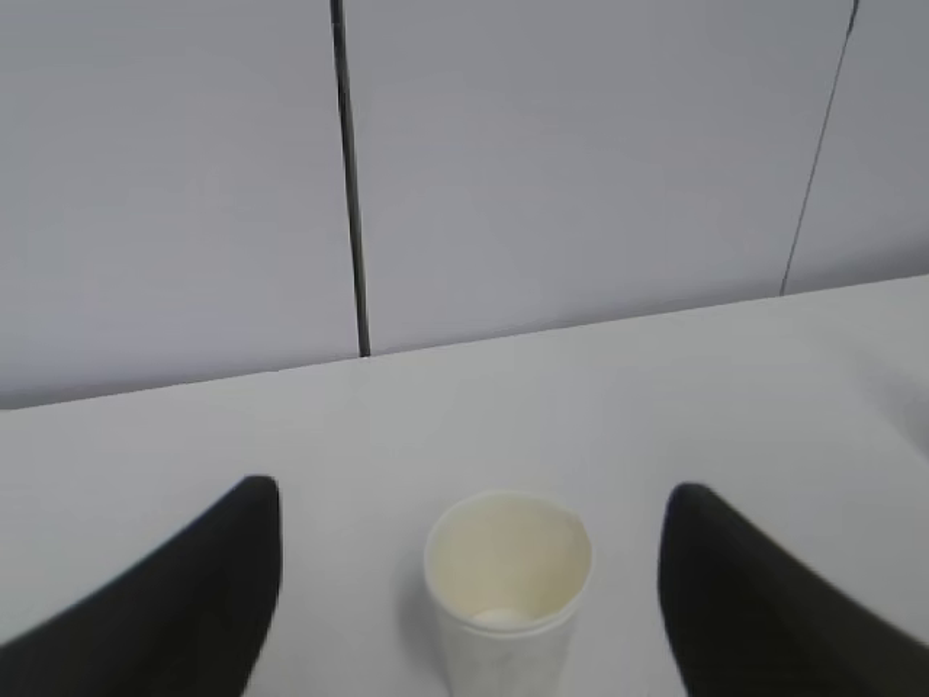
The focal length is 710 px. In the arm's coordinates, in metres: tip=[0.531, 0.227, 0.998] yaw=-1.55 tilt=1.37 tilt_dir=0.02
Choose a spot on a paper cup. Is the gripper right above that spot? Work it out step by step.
Paper cup: at (507, 596)
Where the gripper would land: below the image
Offset right in the image ~ 0.011 m
Offset up in the image ~ 0.153 m
Image right, in the arm's axes = (cos(yaw), sin(yaw)) = (cos(-1.55), sin(-1.55)) = (0.021, -1.000)
Image up, in the arm's axes = (-sin(yaw), cos(yaw)) = (1.000, 0.021)
Move = offset right * image right + offset up * image up = 0.011 * (0.021, -1.000) + 0.153 * (1.000, 0.021) = (0.153, -0.008) m
Target = tip + move = (0.531, 0.227) + (0.153, -0.008) = (0.684, 0.219) m
Distance to move = sqrt(0.153**2 + (-0.008)**2) = 0.153 m
Lined up (within 0.02 m)? 0.153 >= 0.02, so no
